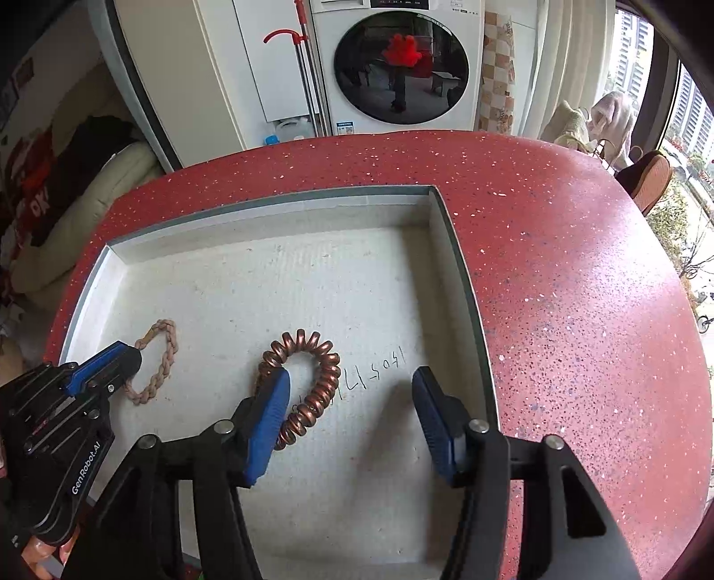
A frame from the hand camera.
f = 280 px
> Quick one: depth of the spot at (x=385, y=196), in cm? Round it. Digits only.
16
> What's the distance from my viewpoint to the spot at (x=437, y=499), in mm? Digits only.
100
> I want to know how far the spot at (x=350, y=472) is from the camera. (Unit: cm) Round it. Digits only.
11
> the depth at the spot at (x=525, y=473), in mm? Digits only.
60
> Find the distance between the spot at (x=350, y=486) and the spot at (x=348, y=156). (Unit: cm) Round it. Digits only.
27
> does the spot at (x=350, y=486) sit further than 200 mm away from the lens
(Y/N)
N
